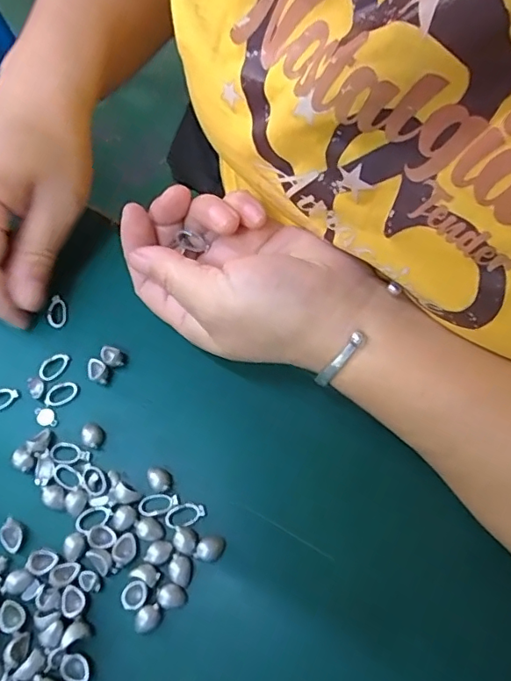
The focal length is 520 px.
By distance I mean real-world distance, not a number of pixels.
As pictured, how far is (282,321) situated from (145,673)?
155mm

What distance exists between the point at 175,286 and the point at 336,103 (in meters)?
0.099

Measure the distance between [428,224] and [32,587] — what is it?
221 mm

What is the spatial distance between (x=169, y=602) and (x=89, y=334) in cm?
13.6

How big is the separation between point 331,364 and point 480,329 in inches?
2.35

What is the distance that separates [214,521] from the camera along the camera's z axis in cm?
23.5

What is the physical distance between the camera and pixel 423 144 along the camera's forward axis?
0.176 meters

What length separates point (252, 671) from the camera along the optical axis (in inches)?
8.43

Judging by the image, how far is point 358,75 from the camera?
167 mm

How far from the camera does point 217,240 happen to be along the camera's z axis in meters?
0.259

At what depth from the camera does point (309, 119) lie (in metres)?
0.190

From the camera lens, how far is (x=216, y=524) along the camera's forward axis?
0.235 meters

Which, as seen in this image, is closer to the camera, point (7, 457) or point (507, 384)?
point (507, 384)

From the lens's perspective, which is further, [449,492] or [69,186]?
[69,186]

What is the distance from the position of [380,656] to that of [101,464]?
148 millimetres

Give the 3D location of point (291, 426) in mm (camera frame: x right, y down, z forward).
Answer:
(17, 41, 246)

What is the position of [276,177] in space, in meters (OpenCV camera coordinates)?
(0.009, -0.071, 0.228)

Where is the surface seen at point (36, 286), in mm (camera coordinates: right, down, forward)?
(-110, -27, 262)

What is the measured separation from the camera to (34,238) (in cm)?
25.7

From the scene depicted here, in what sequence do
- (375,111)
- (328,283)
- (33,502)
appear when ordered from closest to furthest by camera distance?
(375,111) → (328,283) → (33,502)

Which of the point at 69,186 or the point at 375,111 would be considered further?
the point at 69,186

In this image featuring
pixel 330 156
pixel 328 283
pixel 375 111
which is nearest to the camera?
pixel 375 111

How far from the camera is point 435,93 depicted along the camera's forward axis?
0.522ft
